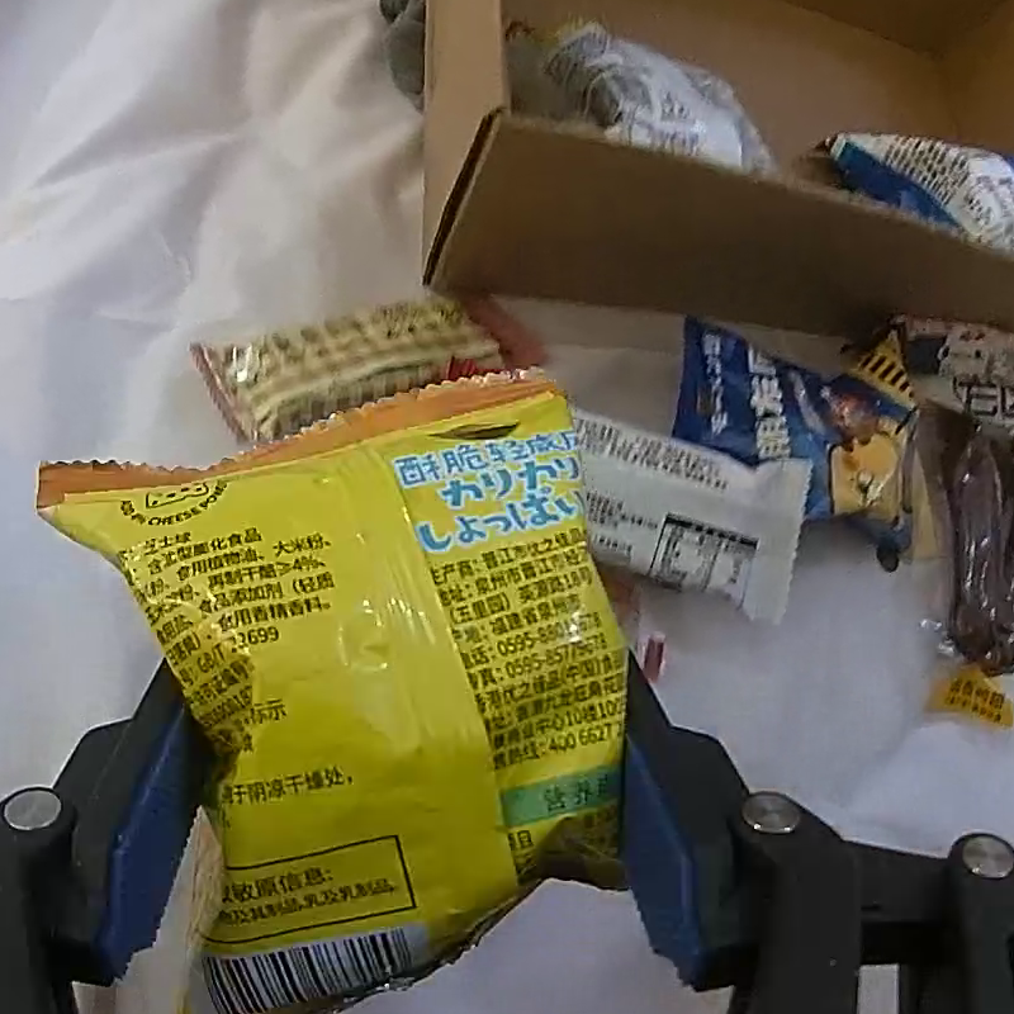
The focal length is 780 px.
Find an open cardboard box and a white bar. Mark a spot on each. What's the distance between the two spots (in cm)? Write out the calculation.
Open cardboard box: pixel (763, 271), depth ≈ 20.0 cm
White bar: pixel (687, 525), depth ≈ 18.6 cm
Gap across the image ≈ 7.6 cm
Depth gap = 20.0 − 18.6 = 1.4 cm
Distance = √(gap across the image² + depth gap²) = √(7.6² + 1.4²) = 7.7 cm
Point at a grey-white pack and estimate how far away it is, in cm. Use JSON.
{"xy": [649, 94], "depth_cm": 19.8}
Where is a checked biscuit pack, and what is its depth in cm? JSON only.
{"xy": [345, 373], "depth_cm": 20.1}
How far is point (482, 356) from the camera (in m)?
0.22
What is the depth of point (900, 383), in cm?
20.8
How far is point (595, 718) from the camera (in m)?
0.09
